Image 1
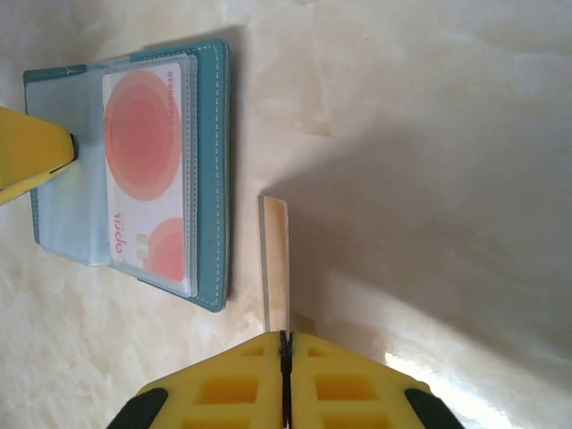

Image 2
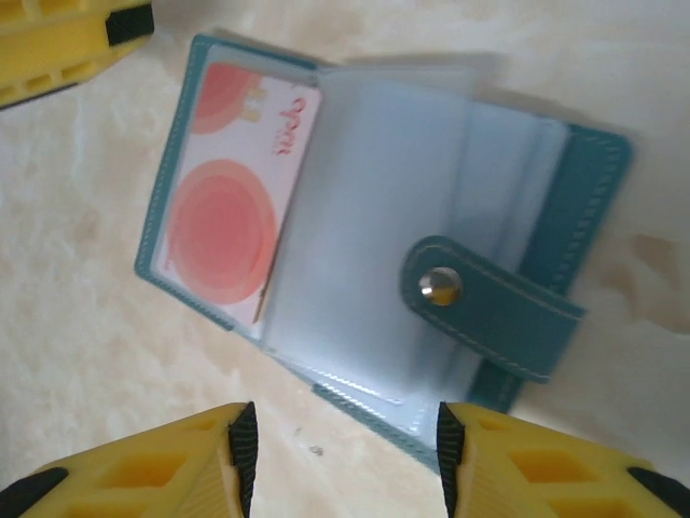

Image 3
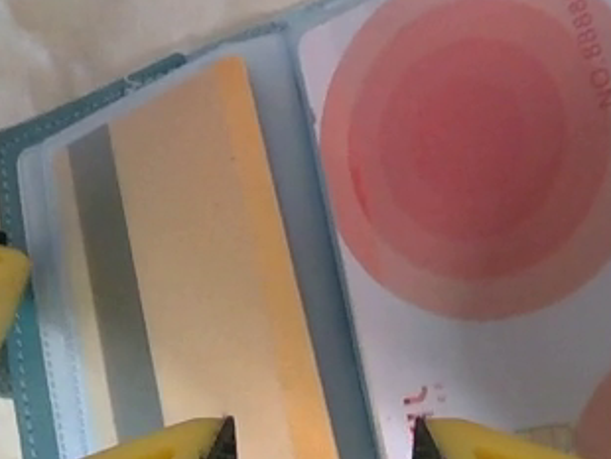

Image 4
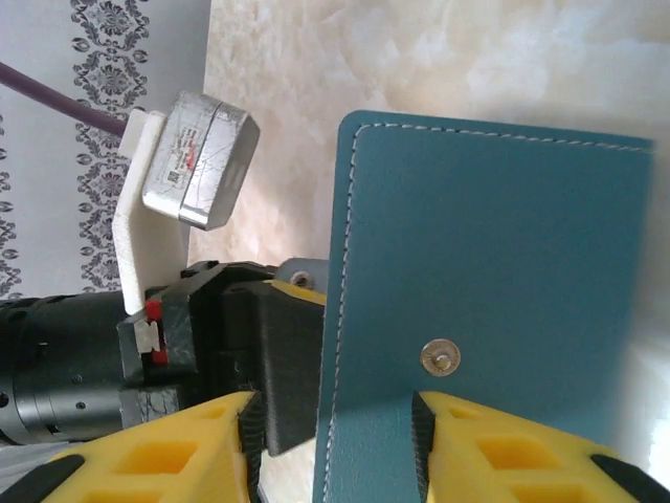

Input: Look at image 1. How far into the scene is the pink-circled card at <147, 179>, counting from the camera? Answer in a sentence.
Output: The distance from the camera to the pink-circled card at <147, 179> is 14.6 cm.
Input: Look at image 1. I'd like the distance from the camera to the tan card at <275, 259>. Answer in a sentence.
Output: Along the camera's viewing axis, the tan card at <275, 259> is 12.9 cm out.
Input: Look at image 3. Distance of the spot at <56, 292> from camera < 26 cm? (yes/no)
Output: yes
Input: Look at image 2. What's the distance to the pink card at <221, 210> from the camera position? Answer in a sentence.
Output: The depth at the pink card at <221, 210> is 16.0 cm.
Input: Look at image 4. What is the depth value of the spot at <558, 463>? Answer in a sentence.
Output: The camera is separated from the spot at <558, 463> by 6.2 cm.
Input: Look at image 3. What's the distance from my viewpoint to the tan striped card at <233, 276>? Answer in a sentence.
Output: From the lens, the tan striped card at <233, 276> is about 13.7 cm away.
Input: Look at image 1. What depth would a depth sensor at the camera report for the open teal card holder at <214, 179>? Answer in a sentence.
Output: Along the camera's viewing axis, the open teal card holder at <214, 179> is 12.9 cm out.
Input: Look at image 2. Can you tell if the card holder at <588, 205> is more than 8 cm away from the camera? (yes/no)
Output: yes
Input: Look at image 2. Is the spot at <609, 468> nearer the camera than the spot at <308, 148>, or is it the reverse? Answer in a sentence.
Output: From the camera's viewpoint, the closer of the spot at <609, 468> and the spot at <308, 148> is the spot at <609, 468>.
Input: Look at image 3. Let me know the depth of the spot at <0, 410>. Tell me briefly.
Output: The depth at the spot at <0, 410> is 19.8 cm.
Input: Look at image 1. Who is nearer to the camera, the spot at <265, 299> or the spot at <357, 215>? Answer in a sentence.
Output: Depth-wise, of the spot at <265, 299> and the spot at <357, 215>, the nearer is the spot at <357, 215>.
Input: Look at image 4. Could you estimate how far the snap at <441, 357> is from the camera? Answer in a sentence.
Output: The image puts the snap at <441, 357> at a depth of 8.6 cm.
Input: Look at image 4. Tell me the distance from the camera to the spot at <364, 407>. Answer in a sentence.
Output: The spot at <364, 407> lies at roughly 9.1 cm from the camera.
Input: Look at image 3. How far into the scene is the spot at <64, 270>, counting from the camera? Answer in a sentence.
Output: The spot at <64, 270> appears at a camera distance of 16.3 cm.
